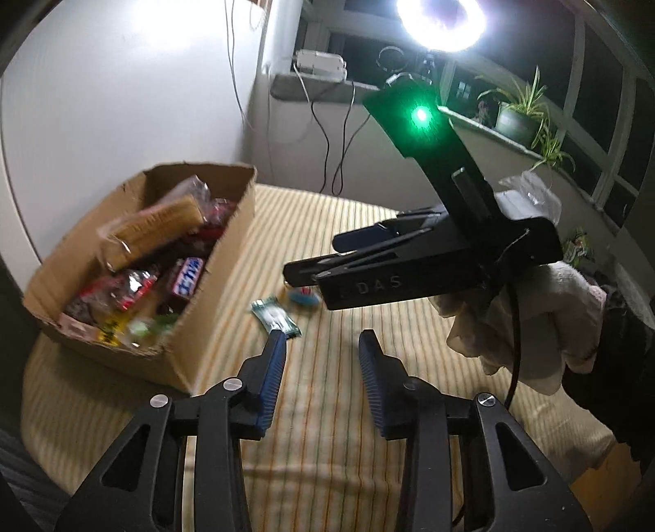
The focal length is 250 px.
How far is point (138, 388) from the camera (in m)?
0.13
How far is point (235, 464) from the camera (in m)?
0.05
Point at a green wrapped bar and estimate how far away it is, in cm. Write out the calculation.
Pixel: (276, 318)
Edge pixels: (264, 328), (286, 311)
Size in pixels = √((286 - 264)² + (328 - 311)²) = 28 px
True size ≈ 2.3 cm
Depth = focal length × true size / size in pixels = 250 × 2.3 / 28 = 20.5 cm
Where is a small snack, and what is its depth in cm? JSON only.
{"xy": [305, 296], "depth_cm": 21.2}
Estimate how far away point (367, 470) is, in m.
0.12
